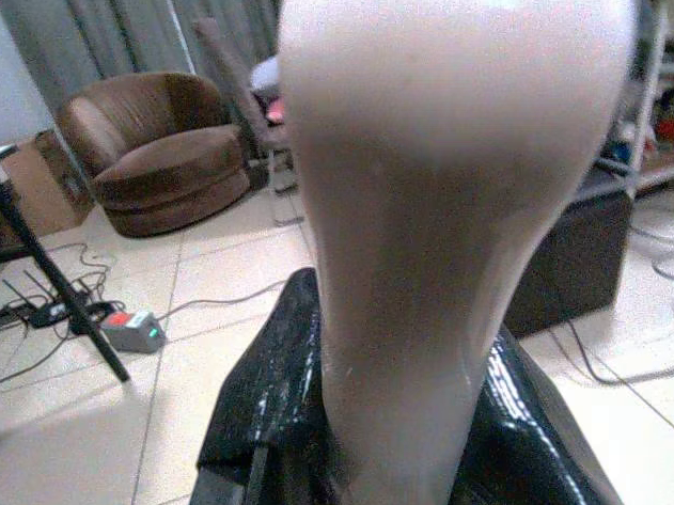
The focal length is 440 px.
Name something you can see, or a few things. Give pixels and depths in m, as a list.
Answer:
- pale handle [441, 209]: 0.055 m

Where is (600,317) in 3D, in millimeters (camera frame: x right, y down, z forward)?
(633, 157, 1033)

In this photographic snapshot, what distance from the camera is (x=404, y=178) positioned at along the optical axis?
0.174ft

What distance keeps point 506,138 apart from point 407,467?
45 millimetres

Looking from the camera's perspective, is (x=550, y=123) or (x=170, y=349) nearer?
(x=550, y=123)

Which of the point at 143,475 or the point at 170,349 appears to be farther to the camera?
the point at 170,349

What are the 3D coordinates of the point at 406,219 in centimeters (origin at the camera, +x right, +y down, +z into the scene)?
(0.9, -0.4, 5.4)

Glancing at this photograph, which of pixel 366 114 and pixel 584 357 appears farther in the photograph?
pixel 584 357

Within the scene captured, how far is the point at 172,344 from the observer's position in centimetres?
126.3

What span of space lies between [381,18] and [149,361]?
1333 millimetres

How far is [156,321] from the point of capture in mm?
1260

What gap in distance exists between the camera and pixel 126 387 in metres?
1.15

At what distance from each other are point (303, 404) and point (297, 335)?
0.035 ft

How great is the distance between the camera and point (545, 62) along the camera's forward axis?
5.0 cm

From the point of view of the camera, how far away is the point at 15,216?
86.1 centimetres

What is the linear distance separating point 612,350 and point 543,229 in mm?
1081

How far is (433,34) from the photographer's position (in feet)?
0.15

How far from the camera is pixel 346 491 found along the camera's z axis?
2.50 inches
